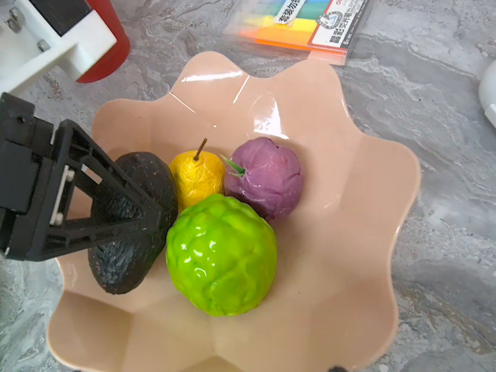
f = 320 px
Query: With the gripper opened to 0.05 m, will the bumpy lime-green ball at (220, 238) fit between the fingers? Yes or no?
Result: no
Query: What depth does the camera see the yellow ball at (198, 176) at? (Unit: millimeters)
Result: approximately 235 mm
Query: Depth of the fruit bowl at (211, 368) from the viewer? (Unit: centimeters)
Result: approximately 19.2 cm
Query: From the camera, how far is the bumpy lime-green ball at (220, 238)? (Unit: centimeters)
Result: approximately 19.2 cm
